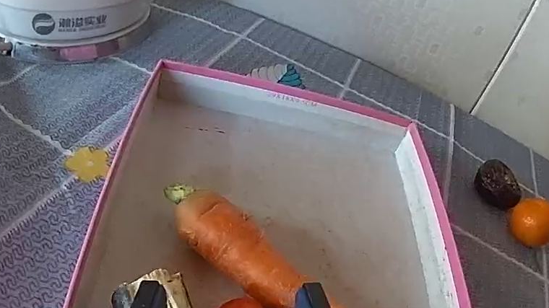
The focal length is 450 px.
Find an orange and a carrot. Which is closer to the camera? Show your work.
Orange: pixel (534, 219), depth ~ 26.6 cm
Carrot: pixel (225, 235), depth ~ 20.2 cm
Depths: 20.2 < 26.6
Answer: carrot
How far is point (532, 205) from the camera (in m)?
0.273
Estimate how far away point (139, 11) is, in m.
0.338
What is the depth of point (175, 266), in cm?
21.4
